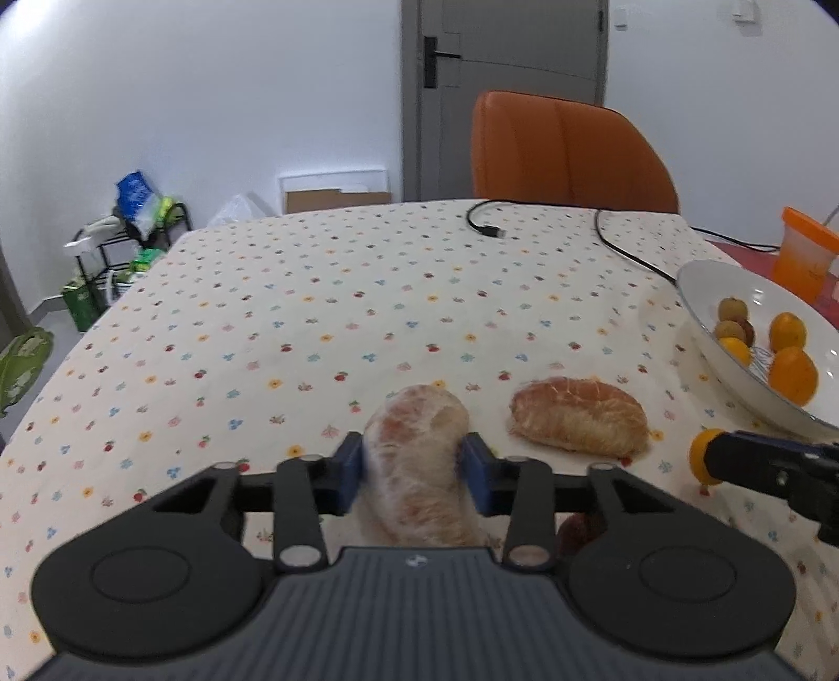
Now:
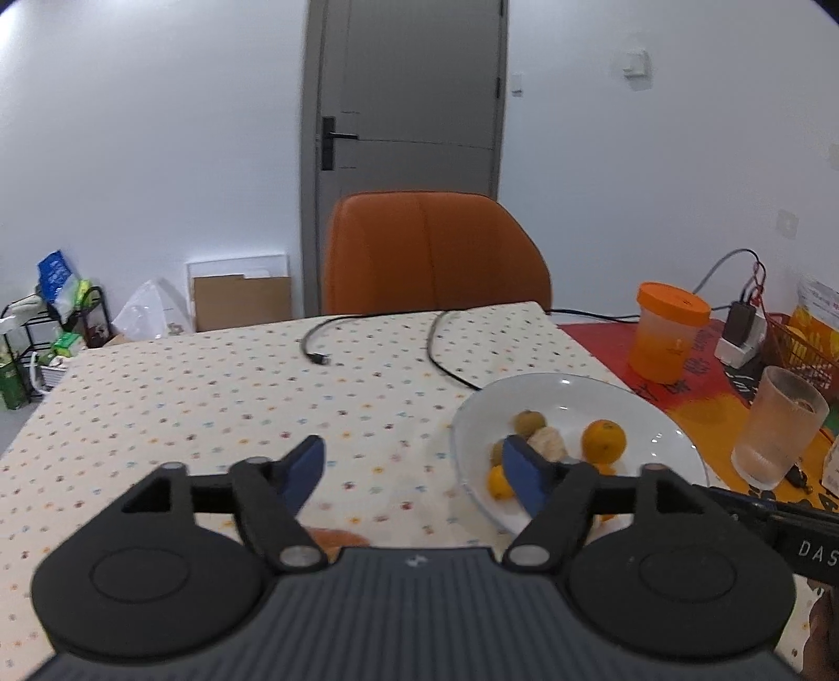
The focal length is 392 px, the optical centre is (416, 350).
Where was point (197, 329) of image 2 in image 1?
hidden
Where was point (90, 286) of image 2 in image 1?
[173, 203]
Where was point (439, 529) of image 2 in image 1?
[679, 397]
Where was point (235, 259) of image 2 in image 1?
[332, 173]
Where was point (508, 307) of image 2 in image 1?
[656, 215]
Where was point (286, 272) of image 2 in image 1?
[386, 187]
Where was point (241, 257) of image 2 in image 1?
[338, 172]
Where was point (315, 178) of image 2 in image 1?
[417, 95]
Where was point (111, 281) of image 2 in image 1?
[196, 197]
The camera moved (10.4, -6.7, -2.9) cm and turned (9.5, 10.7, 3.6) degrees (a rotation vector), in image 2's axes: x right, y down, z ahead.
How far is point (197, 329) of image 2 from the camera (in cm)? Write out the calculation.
In image 1: hidden, so can't triangulate
Depth ≈ 153.6 cm
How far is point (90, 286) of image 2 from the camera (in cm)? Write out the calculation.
In image 1: (173, 203)
Lens distortion: too large to triangulate
Depth ≈ 128.9 cm
